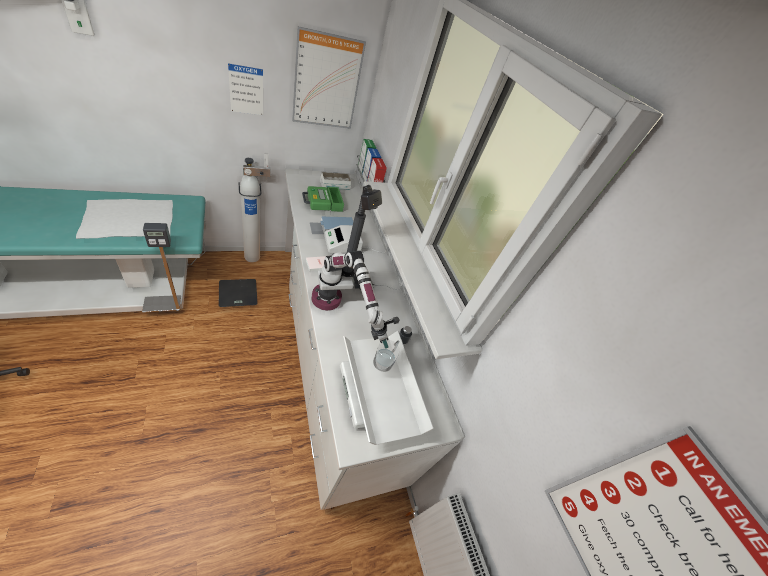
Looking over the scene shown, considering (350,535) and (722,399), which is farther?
(350,535)

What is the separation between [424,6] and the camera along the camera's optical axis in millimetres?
1808

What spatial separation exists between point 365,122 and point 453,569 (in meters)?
2.861

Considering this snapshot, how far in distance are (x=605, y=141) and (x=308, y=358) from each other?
6.175 feet

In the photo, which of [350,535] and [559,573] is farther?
[350,535]

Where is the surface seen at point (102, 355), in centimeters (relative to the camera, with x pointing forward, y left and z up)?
(236.7, 191.6, -45.9)

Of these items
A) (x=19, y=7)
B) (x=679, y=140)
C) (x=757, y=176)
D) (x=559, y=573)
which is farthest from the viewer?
(x=19, y=7)

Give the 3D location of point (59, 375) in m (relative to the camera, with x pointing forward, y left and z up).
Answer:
(2.220, 2.072, -0.559)

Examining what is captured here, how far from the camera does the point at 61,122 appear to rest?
7.197 ft

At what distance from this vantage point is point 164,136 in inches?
95.00

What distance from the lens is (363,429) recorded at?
5.111ft

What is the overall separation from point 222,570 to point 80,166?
2.699 meters

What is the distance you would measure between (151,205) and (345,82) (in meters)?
1.639

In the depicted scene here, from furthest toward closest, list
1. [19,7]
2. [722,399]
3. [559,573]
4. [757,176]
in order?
[19,7]
[559,573]
[722,399]
[757,176]

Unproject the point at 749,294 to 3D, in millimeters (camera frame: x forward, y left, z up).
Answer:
(683, -718, -13)

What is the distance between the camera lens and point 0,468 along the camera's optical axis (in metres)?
1.851

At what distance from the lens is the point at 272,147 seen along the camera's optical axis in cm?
267.4

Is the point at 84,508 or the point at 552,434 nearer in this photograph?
the point at 552,434

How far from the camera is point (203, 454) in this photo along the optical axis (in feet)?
6.966

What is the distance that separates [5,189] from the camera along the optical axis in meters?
2.266

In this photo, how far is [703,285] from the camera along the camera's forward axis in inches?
29.57

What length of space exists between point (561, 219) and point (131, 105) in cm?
264.1

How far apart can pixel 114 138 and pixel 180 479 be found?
223.1 cm
